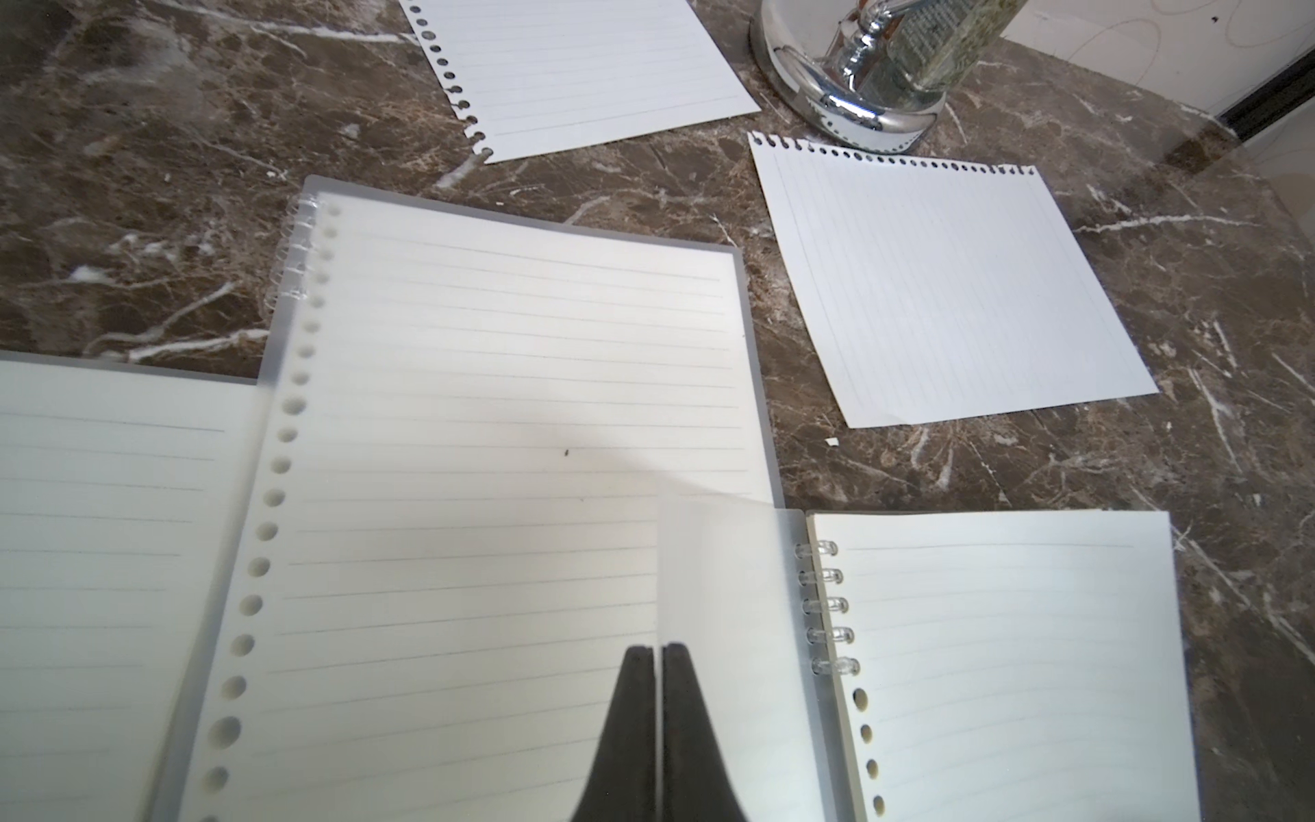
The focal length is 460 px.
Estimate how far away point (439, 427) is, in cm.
16.4
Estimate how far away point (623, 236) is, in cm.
21.8
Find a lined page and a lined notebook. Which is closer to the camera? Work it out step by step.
Lined page: pixel (559, 75), depth: about 25.2 cm
Lined notebook: pixel (125, 469), depth: about 13.6 cm
Compare the depths: 13.6 < 25.2
Answer: lined notebook
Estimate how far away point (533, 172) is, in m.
0.223
